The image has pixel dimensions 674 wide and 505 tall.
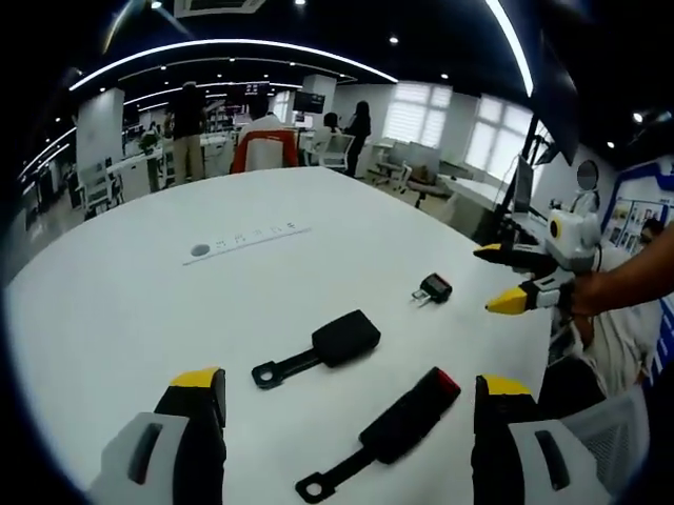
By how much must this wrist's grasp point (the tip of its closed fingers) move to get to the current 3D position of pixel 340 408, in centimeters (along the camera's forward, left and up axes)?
(9.6, 1.0, -9.1)

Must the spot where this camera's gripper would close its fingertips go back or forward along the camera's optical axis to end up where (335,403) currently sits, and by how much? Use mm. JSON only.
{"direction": "forward", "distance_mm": 100}

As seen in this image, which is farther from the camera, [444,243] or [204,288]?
[444,243]

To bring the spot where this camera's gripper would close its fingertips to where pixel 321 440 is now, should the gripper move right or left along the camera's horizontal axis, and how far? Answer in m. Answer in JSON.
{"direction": "left", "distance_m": 0.029}

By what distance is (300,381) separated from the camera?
0.230m

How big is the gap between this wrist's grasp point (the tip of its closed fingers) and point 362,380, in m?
0.150

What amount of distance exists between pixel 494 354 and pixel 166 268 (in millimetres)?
604

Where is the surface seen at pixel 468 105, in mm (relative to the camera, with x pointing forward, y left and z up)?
(3287, -2619, 3584)

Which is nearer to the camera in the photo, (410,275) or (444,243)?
(410,275)

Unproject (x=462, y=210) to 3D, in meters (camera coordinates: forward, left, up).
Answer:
(2.037, -1.205, 0.630)

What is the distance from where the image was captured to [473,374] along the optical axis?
0.267 m

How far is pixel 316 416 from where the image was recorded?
0.200 m

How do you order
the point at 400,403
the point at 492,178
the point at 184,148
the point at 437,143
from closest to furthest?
the point at 400,403 < the point at 184,148 < the point at 492,178 < the point at 437,143

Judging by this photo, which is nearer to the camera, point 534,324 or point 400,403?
point 400,403

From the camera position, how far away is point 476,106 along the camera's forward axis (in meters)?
3.176

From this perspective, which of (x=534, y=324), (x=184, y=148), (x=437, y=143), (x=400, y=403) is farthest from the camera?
(x=437, y=143)

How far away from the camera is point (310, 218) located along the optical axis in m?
0.565

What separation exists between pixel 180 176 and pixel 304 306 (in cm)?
296.1

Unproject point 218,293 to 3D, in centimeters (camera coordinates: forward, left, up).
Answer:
(30.8, 20.0, -3.3)

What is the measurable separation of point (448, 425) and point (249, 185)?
0.864m

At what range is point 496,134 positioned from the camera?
10.345ft

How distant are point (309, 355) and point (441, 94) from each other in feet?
18.770

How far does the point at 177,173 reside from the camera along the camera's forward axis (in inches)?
79.20

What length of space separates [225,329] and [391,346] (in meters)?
0.226

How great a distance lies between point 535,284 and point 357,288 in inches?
10.90

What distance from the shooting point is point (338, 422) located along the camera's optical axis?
0.651ft

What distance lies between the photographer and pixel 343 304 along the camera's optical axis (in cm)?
34.4
